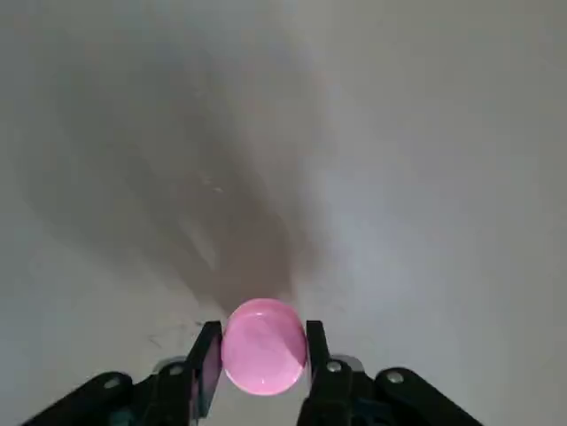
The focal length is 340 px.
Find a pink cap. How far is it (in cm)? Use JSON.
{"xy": [264, 354], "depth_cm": 14.0}
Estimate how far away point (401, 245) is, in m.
0.184
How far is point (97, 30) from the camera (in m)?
0.157
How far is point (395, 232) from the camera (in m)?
0.183
